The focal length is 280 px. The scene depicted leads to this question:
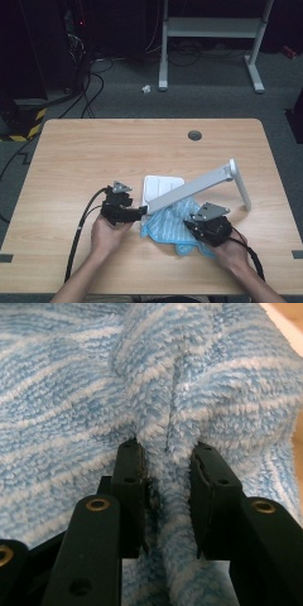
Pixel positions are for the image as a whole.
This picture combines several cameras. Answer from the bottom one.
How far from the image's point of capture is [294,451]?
152 mm

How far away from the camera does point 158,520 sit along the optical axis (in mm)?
96

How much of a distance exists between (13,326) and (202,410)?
0.12 metres

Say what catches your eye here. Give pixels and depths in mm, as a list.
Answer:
- blue cloth (32, 423): 117 mm

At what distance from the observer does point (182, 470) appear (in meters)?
0.10

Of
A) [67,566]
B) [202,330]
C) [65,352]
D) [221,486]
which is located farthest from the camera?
[65,352]

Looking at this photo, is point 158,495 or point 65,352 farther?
point 65,352

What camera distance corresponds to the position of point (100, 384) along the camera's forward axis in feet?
0.43

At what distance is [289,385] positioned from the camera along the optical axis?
0.12 m

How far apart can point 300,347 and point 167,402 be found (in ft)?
0.48

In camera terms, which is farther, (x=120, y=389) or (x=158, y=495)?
(x=120, y=389)

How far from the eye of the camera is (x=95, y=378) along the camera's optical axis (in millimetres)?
135

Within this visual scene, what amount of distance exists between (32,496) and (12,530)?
1.3cm

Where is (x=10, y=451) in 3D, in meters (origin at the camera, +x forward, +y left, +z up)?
(0.104, 0.054, 0.001)

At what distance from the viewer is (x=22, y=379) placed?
131mm

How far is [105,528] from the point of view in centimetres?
6.3

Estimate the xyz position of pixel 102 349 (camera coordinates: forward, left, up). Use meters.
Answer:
(0.157, 0.028, 0.061)

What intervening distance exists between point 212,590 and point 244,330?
0.12 meters
